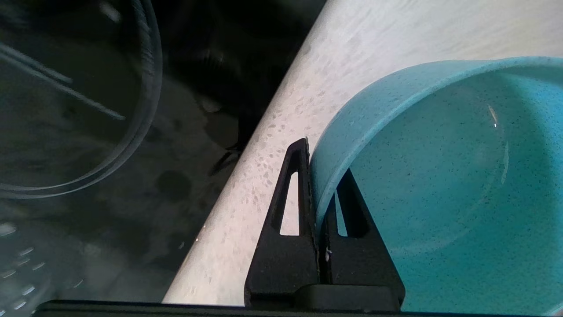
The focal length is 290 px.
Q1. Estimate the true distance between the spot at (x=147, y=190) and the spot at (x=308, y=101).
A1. Roughly 110 millimeters

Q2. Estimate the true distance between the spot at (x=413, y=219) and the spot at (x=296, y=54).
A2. Roughly 110 millimeters

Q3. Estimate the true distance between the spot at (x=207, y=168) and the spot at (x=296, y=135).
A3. Roughly 57 millimeters

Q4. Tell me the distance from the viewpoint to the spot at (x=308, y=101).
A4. Roughly 165 millimeters

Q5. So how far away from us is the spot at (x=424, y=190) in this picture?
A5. Roughly 152 millimeters

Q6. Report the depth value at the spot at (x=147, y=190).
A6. Roughly 174 millimeters

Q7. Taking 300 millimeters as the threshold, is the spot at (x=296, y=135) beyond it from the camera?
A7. No

